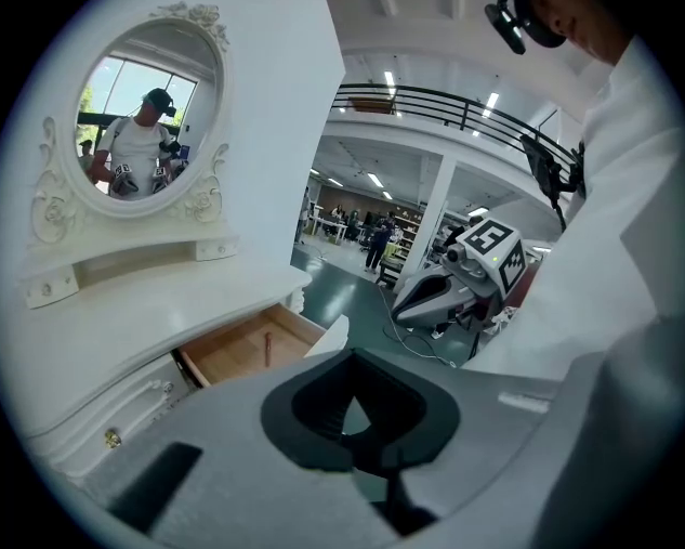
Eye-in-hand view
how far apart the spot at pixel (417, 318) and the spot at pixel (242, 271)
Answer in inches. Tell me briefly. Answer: Just about 21.5 inches.
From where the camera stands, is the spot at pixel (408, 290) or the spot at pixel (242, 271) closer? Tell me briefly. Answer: The nearer one is the spot at pixel (408, 290).
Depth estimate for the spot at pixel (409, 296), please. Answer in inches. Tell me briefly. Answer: 8.5 inches.
